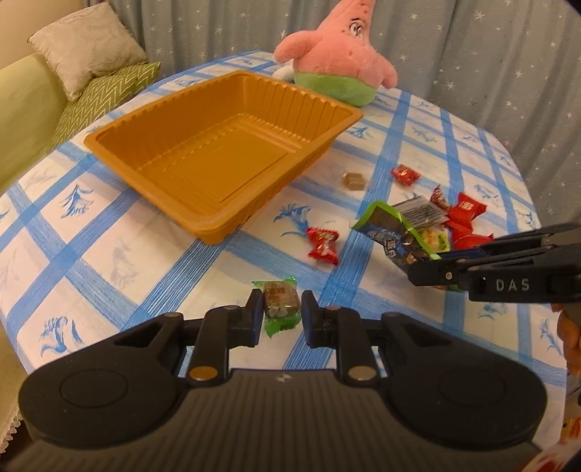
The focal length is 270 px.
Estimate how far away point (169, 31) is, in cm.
81.8
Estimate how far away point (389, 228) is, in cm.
19.7
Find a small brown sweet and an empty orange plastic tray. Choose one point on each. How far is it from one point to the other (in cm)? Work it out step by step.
Small brown sweet: at (354, 180), depth ≈ 30.7 cm
Empty orange plastic tray: at (225, 152), depth ≈ 33.1 cm
Difference across the image ≈ 16.2 cm
Depth difference = 33.1 - 30.7 = 2.4 cm
Total distance = sqrt(difference across the image^2 + depth difference^2) = sqrt(16.2^2 + 2.4^2) = 16.4 cm
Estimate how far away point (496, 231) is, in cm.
29.7
